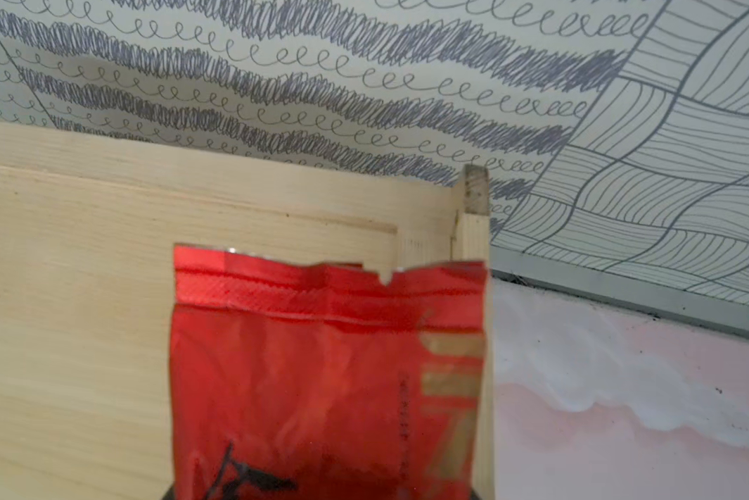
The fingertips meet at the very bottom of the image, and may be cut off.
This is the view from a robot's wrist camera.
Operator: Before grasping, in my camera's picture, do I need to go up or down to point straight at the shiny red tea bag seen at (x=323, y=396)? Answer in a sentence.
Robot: To be aimed dead at the shiny red tea bag seen at (x=323, y=396), I should move in my camera view up.
